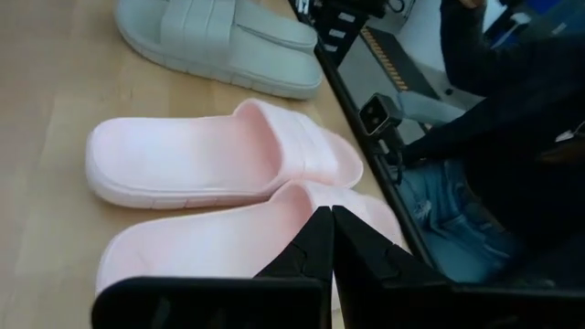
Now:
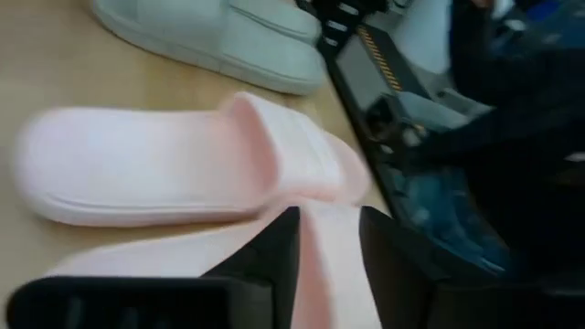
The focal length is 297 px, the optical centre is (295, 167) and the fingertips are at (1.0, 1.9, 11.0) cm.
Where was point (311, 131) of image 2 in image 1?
[311, 129]
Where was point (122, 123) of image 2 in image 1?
[158, 128]
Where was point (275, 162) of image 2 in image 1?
[280, 154]
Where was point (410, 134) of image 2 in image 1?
[401, 128]
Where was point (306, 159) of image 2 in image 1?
[306, 151]
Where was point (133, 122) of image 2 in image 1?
[166, 126]
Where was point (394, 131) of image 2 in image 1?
[386, 125]
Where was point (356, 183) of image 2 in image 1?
[352, 170]
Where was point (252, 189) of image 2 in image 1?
[262, 176]
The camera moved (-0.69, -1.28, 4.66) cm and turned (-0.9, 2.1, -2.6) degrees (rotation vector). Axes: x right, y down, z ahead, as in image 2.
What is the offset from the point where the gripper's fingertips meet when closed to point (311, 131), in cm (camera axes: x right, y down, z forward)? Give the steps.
In image 1: (311, 129)
Lens distortion: small, but the shift is too small to rely on once the turn is undone
Depth: about 25.6 cm
Right of the camera = (x - centre x) * depth / focal length = (311 - 295) * 25.6 / 297 = 1.4 cm
Down from the camera = (y - centre y) * depth / focal length = (131 - 167) * 25.6 / 297 = -3.1 cm
From the fingertips = (right, down, depth) - fingertips = (1.4, -3.1, 25.6) - (1.0, 1.9, 11.0) = (0.4, -5.0, 14.6) cm
Between the fingers? no
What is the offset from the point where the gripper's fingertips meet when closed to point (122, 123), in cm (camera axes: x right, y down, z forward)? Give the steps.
In image 1: (158, 128)
Lens distortion: small
Without the rotation = (158, 128) rotated by (0.9, -2.1, 2.6) degrees = (146, 116)
Shift in x = 146 - 122 = 24 px
Pixels from centre = 146 - 295 = -149 px
Depth = (focal length * move right - pixels from centre * move ahead) / shift = (297 * (-0.69) - (-149) * 4.66) / 24 = (-204.93 - (-694.34)) / 24 = 489.41 / 24 = 20.4 cm
Right of the camera = (x - centre x) * depth / focal length = (122 - 295) * 20.4 / 297 = -11.9 cm
Down from the camera = (y - centre y) * depth / focal length = (123 - 167) * 20.4 / 297 = -3.0 cm
From the fingertips = (right, down, depth) - fingertips = (-11.9, -3.0, 20.4) - (1.0, 1.9, 11.0) = (-12.9, -4.9, 9.4) cm
Between the fingers? no
